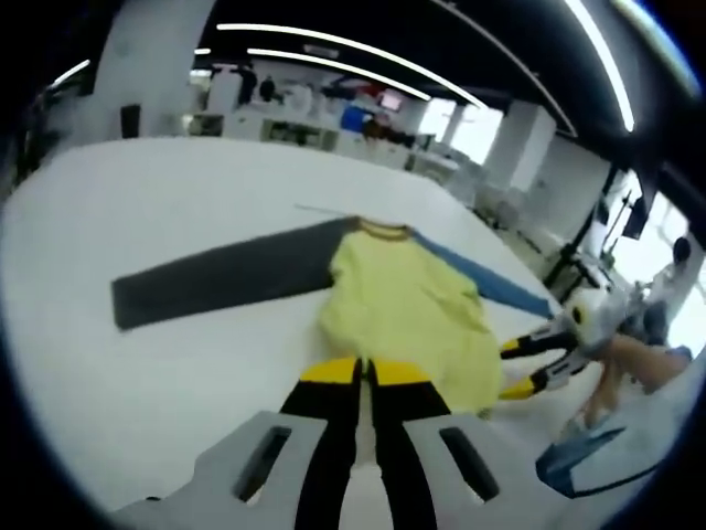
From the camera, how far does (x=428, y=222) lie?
0.65 meters

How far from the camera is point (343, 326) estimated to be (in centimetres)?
25.2

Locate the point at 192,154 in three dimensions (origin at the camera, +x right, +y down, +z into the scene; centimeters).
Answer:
(-56.9, -35.0, 57.6)

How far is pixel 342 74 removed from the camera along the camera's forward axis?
452.8 cm

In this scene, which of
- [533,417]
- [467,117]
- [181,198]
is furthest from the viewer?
[467,117]

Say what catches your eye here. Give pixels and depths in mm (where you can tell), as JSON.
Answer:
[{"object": "white table", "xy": [134, 209]}, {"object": "garment", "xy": [404, 303], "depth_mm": 326}]

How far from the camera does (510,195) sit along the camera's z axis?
3.06 metres

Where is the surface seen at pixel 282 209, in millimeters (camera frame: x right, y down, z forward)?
(-161, -100, 452)

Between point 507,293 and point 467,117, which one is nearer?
point 507,293

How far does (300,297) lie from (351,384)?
214 mm

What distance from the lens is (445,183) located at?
2.11 m

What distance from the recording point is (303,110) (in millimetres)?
1902

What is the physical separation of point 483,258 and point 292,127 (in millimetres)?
4297

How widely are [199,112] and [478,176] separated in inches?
116.44

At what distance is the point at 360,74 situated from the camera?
4.57 m

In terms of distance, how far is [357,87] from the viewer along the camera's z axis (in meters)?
4.76

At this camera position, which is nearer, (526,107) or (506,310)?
(506,310)

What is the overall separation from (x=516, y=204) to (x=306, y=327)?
3.88 metres
